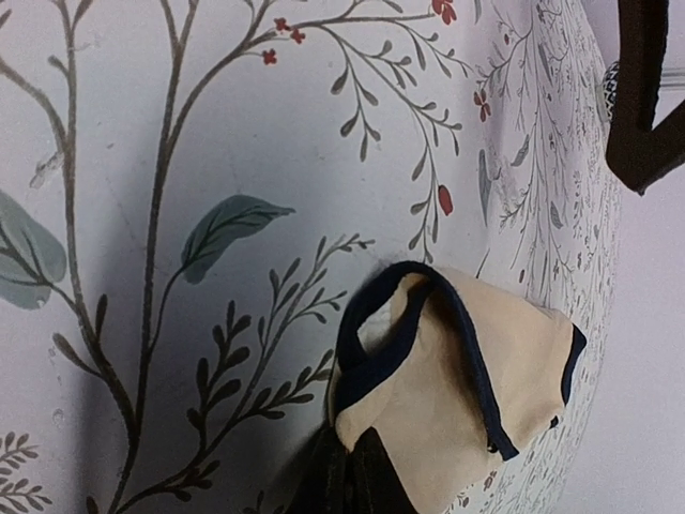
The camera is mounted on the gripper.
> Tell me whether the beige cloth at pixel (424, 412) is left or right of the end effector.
right
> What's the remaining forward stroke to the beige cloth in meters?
0.016 metres
